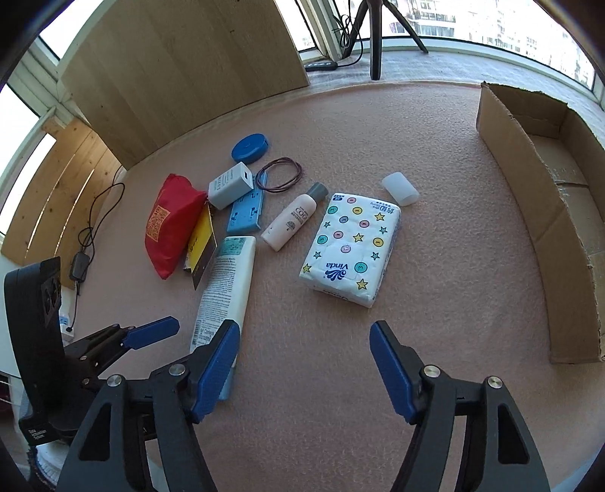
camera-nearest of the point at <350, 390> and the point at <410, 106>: the point at <350, 390>
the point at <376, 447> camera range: 120 millimetres
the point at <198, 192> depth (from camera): 235 millimetres
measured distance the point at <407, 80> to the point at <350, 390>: 403 millimetres
